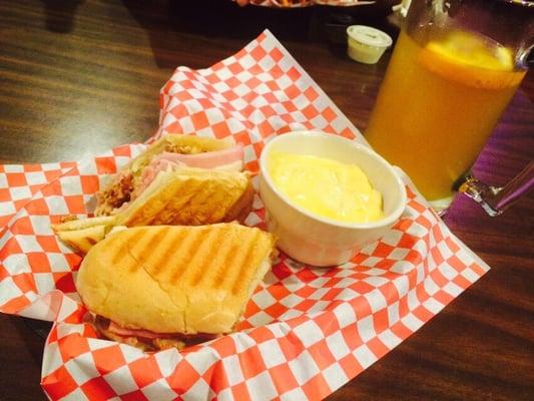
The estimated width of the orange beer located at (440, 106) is 0.081 m.
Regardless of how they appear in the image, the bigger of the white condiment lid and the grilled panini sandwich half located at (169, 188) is the grilled panini sandwich half.
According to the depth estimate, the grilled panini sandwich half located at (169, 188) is 0.413 m from the camera.
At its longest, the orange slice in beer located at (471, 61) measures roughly 0.068 m.
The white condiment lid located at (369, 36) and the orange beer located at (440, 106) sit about 0.290 m from each other.
